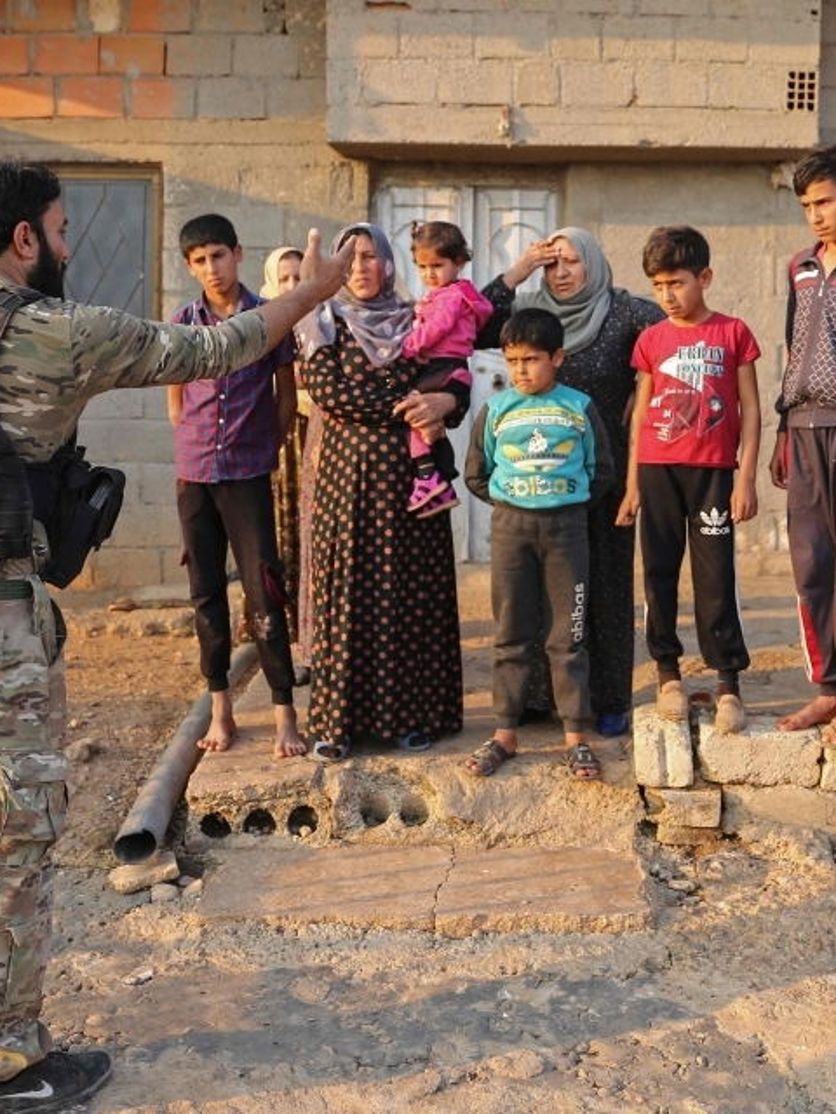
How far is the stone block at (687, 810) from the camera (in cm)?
450.8
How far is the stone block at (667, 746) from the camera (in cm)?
452.0
